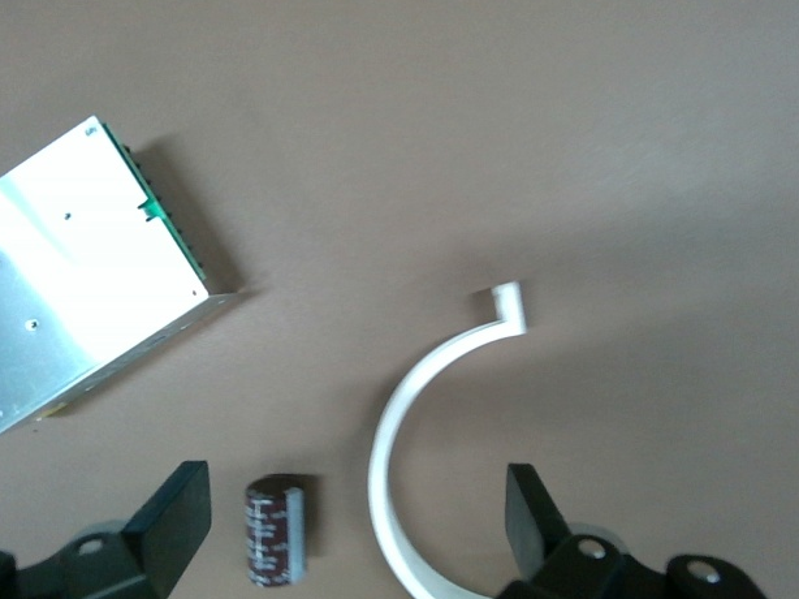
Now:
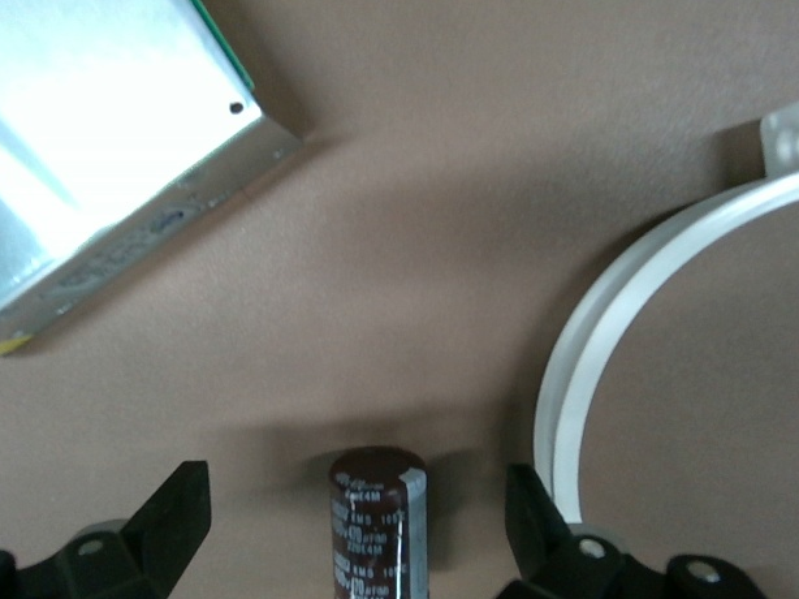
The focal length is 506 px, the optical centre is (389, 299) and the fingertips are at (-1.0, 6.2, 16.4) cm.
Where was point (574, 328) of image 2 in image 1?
[387, 405]
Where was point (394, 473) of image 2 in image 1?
[281, 489]
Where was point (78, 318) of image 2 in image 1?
[98, 392]
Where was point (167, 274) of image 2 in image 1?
[154, 367]
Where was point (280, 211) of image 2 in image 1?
[223, 331]
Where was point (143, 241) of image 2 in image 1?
[141, 351]
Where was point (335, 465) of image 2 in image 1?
[248, 485]
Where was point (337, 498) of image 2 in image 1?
[247, 504]
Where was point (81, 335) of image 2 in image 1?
[98, 403]
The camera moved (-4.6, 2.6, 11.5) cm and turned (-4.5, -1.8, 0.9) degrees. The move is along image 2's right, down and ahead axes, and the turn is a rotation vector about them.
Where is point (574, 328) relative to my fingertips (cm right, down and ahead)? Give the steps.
Same point in image 1: (387, 405)
Lens distortion: small
With the camera's turn undone = (387, 405) rotated by (4.5, 1.8, -0.9) degrees = (404, 364)
Parallax in x = 404 - 574 = -170 px
Pixels from centre = 404 - 389 = 15 px
Depth = (focal length · move right - pixels from centre · move ahead) / parallax = (506 · (-4.6) - 15 · 11.5) / (-170) = (-2327.6 - 172.5) / (-170) = -2500.1 / (-170) = 14.7 cm
Right of the camera = (x - centre x) · depth / focal length = (574 - 389) · 14.7 / 506 = 5.4 cm
Down from the camera = (y - centre y) · depth / focal length = (328 - 299) · 14.7 / 506 = 0.8 cm
Offset = (right, down, depth) - fingertips = (5.4, 0.8, 14.7) - (-1.0, 6.2, 16.4) = (6.4, -5.4, -1.7) cm
Between the fingers? no
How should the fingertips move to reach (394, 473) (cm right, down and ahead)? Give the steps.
Same point in image 1: (281, 489)
Lens distortion: small
With the camera's turn undone = (281, 489) rotated by (4.5, 1.8, -0.9) degrees = (303, 445)
Parallax in x = 303 - 394 = -91 px
Pixels from centre = 303 - 389 = -86 px
Depth = (focal length · move right - pixels from centre · move ahead) / parallax = (506 · (-4.6) - (-86) · 11.5) / (-91) = (-2327.6 - (-989)) / (-91) = -1338.6 / (-91) = 14.7 cm
Right of the camera = (x - centre x) · depth / focal length = (394 - 389) · 14.7 / 506 = 0.1 cm
Down from the camera = (y - centre y) · depth / focal length = (473 - 299) · 14.7 / 506 = 5.1 cm
Offset = (right, down, depth) - fingertips = (0.1, 5.1, 14.7) - (-1.0, 6.2, 16.4) = (1.1, -1.1, -1.7) cm
Between the fingers? maybe
